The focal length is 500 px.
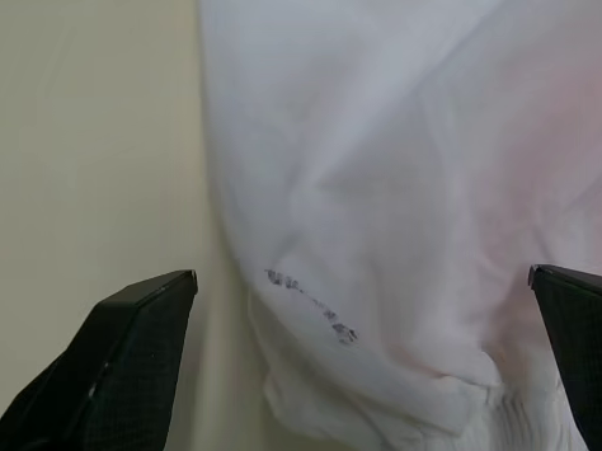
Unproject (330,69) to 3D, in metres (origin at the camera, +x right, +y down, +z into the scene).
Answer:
(0.006, -0.030, 0.098)

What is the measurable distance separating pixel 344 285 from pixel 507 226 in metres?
0.04

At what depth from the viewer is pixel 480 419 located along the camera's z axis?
9.2 cm

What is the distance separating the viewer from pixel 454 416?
0.09m

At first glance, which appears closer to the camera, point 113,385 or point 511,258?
point 113,385

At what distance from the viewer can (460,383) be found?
0.09m

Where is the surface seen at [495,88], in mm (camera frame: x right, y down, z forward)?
(39, -27, 99)

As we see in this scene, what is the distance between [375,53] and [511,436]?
7.9cm

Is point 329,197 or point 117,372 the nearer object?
point 117,372

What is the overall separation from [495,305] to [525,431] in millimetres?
25

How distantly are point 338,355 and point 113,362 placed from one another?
0.125 feet

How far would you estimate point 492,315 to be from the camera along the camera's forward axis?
10.0 centimetres

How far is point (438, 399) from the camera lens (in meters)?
0.09

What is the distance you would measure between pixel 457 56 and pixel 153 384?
3.23 inches

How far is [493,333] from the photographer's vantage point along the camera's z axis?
0.325 ft

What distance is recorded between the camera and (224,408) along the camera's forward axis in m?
0.11

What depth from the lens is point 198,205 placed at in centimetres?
11.7

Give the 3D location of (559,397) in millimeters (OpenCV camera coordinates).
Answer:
(51, 34, 96)

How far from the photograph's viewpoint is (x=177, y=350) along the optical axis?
89mm

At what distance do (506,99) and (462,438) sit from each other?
66 mm
